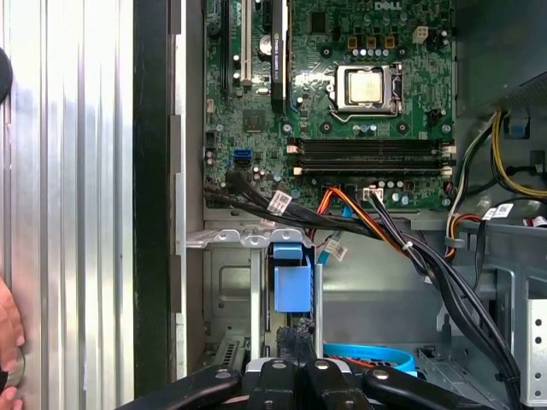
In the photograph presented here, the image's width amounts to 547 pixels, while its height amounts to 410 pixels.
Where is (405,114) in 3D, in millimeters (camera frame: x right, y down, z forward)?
(130, -93, 332)

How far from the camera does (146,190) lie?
177 mm

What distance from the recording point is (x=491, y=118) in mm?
322

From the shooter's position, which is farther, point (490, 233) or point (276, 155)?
point (276, 155)

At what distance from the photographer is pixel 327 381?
10.3cm

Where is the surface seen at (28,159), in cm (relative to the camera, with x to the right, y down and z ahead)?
(-25.9, -5.2, 35.3)

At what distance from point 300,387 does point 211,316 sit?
244 millimetres

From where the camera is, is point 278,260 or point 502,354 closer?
point 278,260

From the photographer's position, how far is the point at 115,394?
1.163 ft

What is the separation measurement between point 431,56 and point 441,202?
0.144 meters

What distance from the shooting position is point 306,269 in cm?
19.6

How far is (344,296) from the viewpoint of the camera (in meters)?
0.351

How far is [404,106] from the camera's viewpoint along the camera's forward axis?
0.331 meters

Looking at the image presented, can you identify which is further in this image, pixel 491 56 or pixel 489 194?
pixel 489 194

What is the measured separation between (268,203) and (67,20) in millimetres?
302

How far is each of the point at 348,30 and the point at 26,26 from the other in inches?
13.20

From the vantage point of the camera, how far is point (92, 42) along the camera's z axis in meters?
0.354

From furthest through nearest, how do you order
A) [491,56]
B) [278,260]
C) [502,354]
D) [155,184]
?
[491,56] > [502,354] > [278,260] > [155,184]

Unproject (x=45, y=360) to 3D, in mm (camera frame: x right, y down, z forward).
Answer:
(-243, 161, 356)

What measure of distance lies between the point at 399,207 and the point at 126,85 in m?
0.309

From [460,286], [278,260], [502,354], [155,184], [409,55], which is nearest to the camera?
[155,184]

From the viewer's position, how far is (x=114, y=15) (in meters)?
0.354

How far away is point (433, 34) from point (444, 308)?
0.262 m
